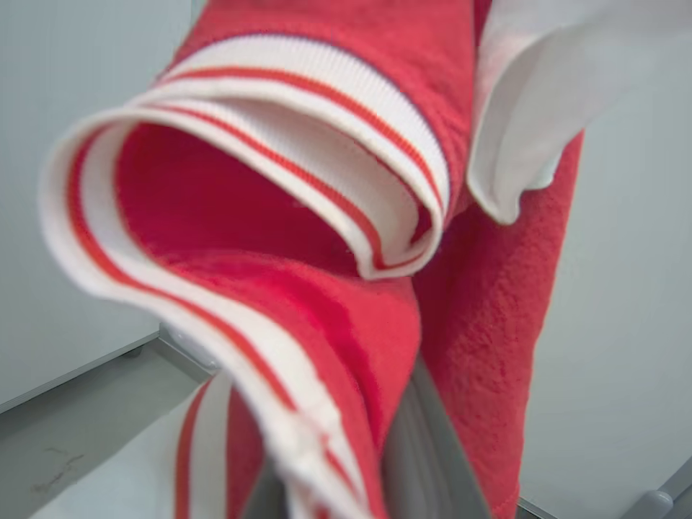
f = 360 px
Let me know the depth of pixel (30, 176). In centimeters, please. 43.9 cm
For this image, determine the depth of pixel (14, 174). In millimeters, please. 424 mm
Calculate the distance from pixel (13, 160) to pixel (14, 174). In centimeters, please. 1.7 cm
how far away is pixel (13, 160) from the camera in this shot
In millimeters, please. 417 mm
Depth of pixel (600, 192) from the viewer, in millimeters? 462 mm
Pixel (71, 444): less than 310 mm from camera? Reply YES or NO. NO
